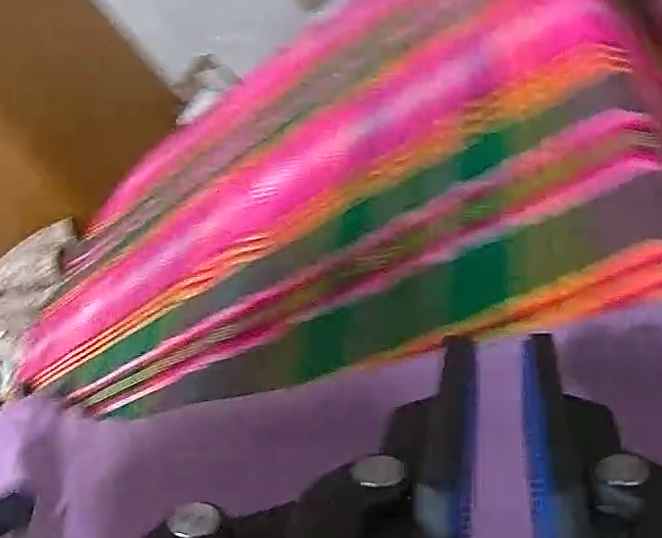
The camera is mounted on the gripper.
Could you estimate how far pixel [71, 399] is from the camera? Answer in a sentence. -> The camera sees pixel [71, 399] at a depth of 0.489m.
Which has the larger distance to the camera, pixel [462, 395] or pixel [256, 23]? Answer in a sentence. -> Of the pair pixel [462, 395] and pixel [256, 23], the one farther out is pixel [256, 23].
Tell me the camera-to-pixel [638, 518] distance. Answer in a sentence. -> From the lens, pixel [638, 518] is about 0.066m away.
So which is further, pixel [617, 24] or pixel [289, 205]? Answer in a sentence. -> Between pixel [289, 205] and pixel [617, 24], the one that lies farther from the camera is pixel [289, 205].
